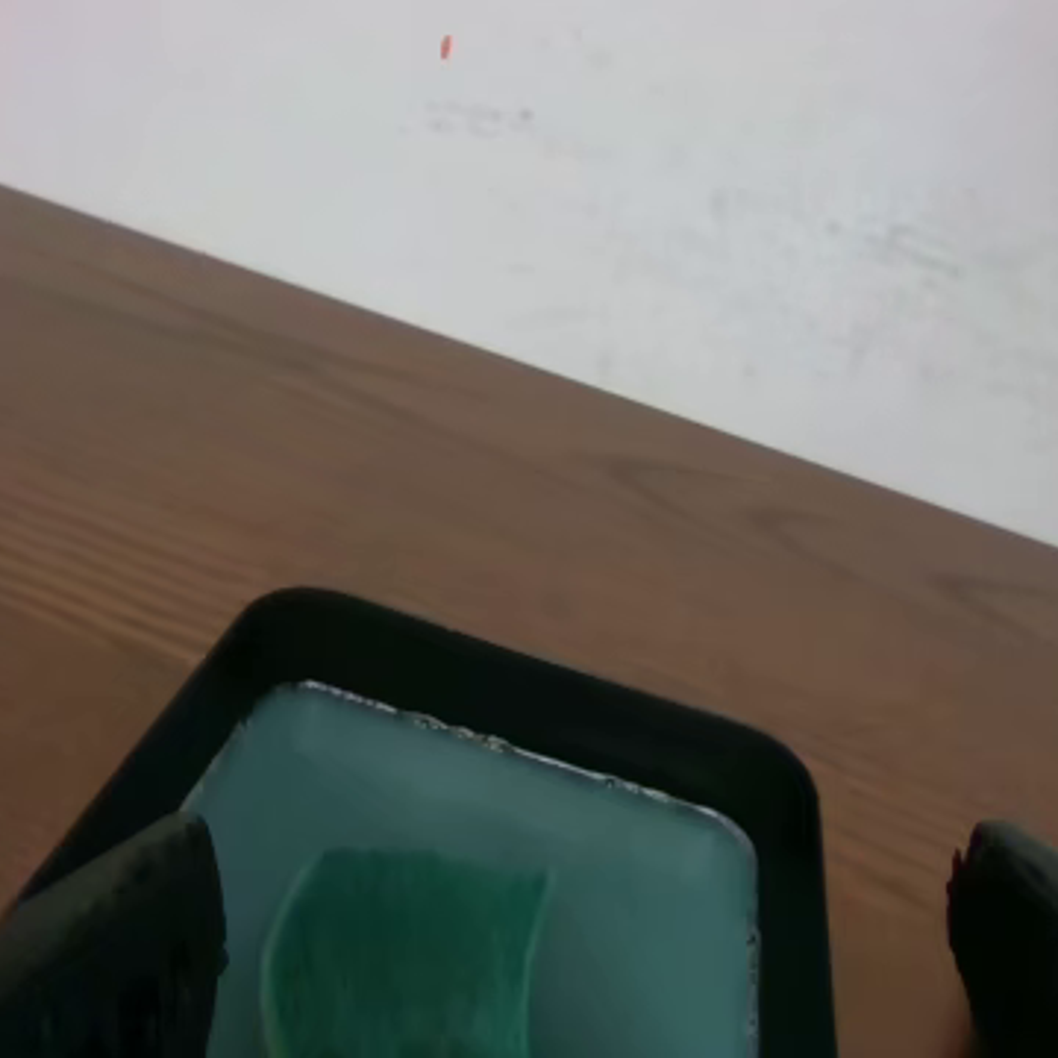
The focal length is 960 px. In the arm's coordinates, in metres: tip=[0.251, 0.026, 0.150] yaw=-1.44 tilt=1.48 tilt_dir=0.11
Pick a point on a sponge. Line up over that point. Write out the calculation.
Sponge: at (401, 947)
Spot straight below the gripper: below the image
Gap right in the image ≈ -0.006 m
Gap up in the image ≈ 0.079 m
Image right, in the arm's axes = (cos(yaw), sin(yaw)) = (cos(-1.44), sin(-1.44)) = (0.130, -0.991)
Image up, in the arm's axes = (-sin(yaw), cos(yaw)) = (0.991, 0.130)
Move = gap right · image right + gap up · image up = -0.006 · (0.130, -0.991) + 0.079 · (0.991, 0.130) = (0.078, 0.016) m
Goal = tip + move = (0.251, 0.026) + (0.078, 0.016) = (0.329, 0.042) m
Distance to move = √(0.078² + 0.016²) = 0.080 m
Lined up before the move (within 0.02 m)? 0.080 ≥ 0.02, so no
